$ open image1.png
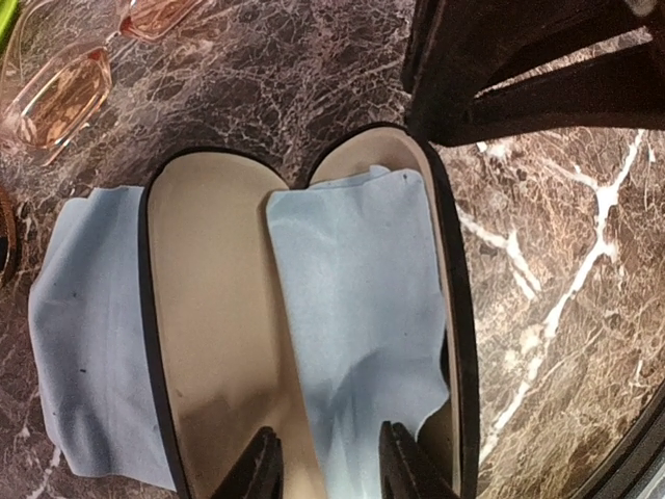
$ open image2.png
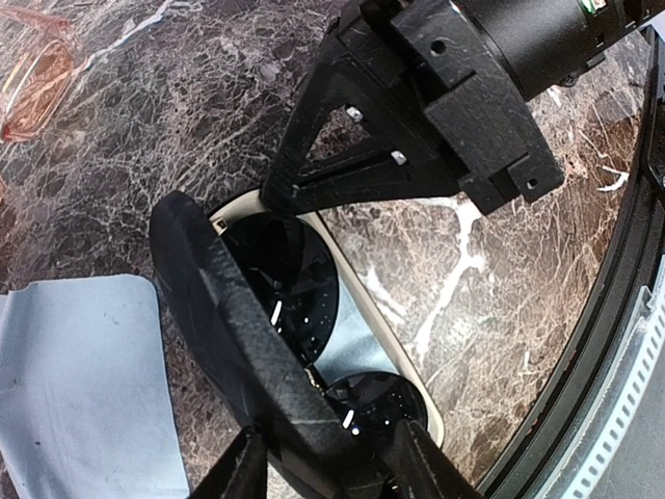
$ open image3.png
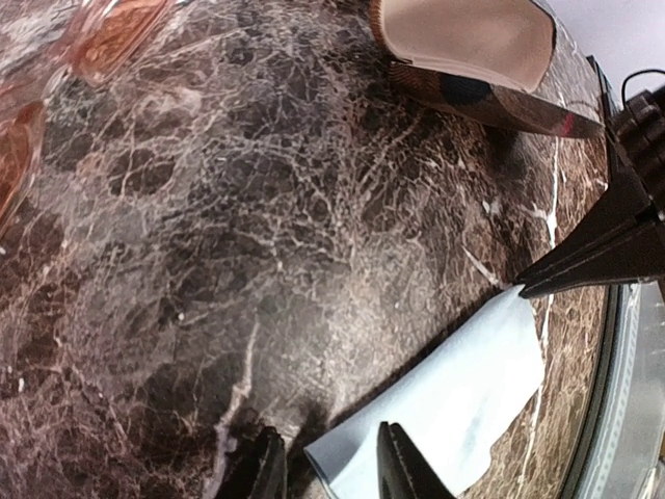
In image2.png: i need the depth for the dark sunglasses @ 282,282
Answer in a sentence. Its depth is about 5.8 in.
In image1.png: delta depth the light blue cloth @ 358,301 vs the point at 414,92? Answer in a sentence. The gap is 1.8 in.
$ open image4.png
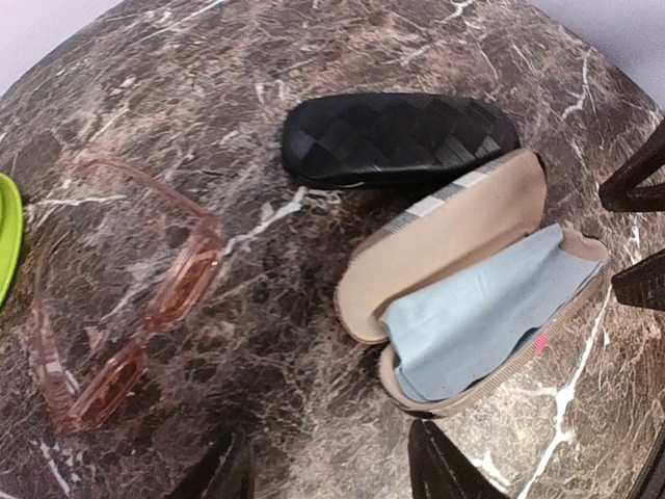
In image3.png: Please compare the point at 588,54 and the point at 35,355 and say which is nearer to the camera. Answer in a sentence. It looks like the point at 35,355 is nearer.
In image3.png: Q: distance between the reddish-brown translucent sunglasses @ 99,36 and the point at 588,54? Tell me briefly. Looks like 27.1 in.
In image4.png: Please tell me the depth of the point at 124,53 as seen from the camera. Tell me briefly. 11.0 in.
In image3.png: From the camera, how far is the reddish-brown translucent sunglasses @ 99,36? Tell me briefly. Estimated at 3.4 in.
